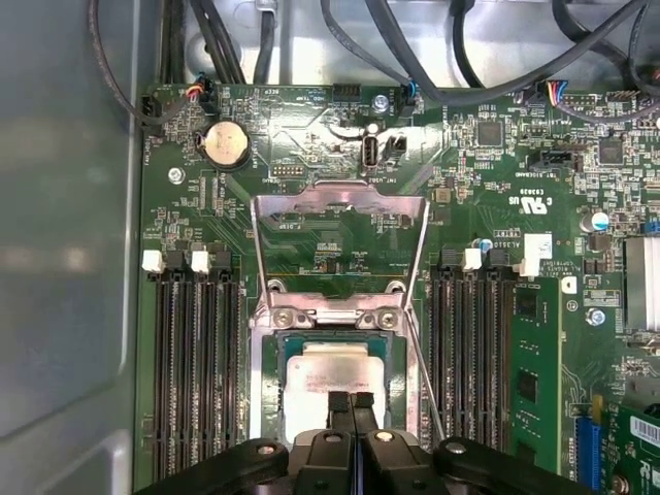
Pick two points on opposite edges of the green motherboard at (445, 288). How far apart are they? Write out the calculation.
Actual size ≈ 22.3 cm
Edges: (141, 285), (625, 290)
Size in pixels = √((625 − 141)² + (290 − 285)²) = 484 px
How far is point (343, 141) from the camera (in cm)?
19.1
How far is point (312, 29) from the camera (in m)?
0.207
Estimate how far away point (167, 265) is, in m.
0.171
